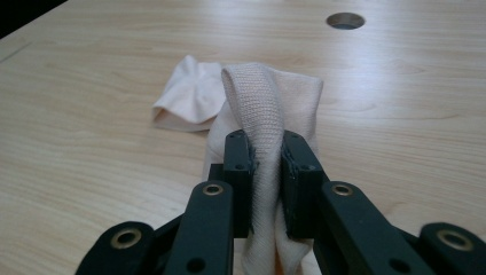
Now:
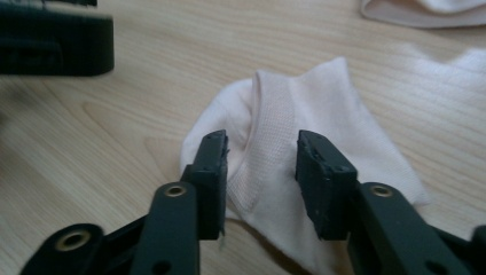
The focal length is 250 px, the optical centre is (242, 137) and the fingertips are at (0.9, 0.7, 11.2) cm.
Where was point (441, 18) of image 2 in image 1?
[197, 126]
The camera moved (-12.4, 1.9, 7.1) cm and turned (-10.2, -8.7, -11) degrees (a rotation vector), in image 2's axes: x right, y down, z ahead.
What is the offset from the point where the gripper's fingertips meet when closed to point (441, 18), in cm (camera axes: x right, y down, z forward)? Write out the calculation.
In image 1: (197, 126)
Lens distortion: small
With the camera's turn undone = (197, 126) rotated by (10.2, 8.7, 11) degrees = (242, 76)
Parallax in x = 242 - 441 = -199 px
Pixels from centre = 242 - 242 = 0 px
Depth = (focal length × move right - pixels from centre × move ahead) / parallax = (250 × (-12.4) - 0 × 7.1) / (-199) = (-3100 - 0) / (-199) = -3100 / (-199) = 15.6 cm
Right of the camera ≈ 12.6 cm
Down from the camera ≈ -7.5 cm
From the fingertips = (right, down, depth) - fingertips = (12.6, -7.5, 15.6) - (0.9, 0.7, 11.2) = (11.7, -8.2, 4.4) cm
Would the fingertips close on that exact spot? no
